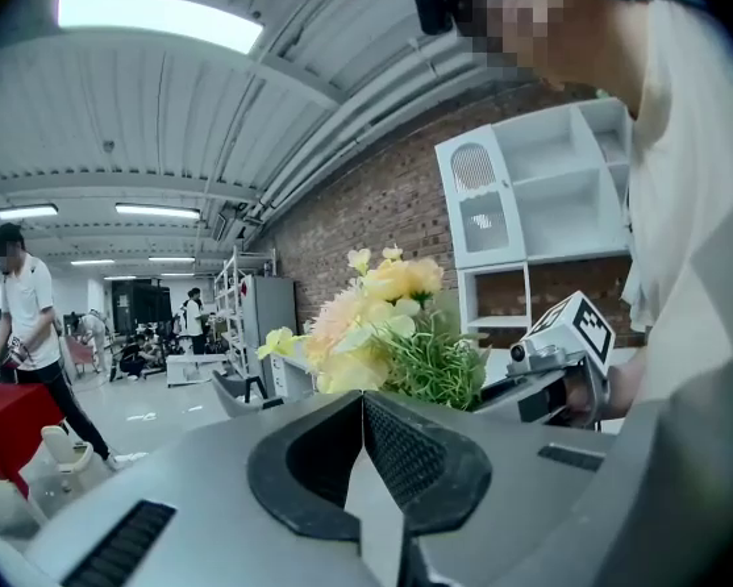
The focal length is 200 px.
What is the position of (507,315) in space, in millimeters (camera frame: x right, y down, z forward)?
(767, 116, 959)

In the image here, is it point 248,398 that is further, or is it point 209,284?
point 209,284

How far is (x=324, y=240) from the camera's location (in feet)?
6.699

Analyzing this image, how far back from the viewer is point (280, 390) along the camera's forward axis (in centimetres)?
173.6

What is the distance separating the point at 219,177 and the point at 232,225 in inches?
44.71

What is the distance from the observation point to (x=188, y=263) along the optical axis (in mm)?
3472

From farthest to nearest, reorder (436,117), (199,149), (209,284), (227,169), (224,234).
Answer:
1. (209,284)
2. (224,234)
3. (227,169)
4. (199,149)
5. (436,117)

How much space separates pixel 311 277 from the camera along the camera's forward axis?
2236 millimetres

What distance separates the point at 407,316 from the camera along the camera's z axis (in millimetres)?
129

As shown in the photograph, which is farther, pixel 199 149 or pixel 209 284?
pixel 209 284

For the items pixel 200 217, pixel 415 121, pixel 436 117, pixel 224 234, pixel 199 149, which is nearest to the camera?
pixel 436 117

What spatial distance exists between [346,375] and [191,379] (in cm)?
368.9

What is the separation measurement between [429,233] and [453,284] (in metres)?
0.375

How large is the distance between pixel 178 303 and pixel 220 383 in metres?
3.964

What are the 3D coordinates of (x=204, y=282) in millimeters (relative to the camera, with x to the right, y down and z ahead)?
(-3620, -265, 3693)

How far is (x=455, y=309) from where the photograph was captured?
0.141 m

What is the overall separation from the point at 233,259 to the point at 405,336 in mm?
3029

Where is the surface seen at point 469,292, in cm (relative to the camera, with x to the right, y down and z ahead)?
(48.9, -0.4, 89.3)

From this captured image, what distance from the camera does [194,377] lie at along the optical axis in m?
2.344

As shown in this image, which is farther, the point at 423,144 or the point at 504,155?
the point at 423,144

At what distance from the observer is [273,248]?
2.997 m

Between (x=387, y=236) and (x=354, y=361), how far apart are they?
1467mm

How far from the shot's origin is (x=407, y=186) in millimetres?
1355
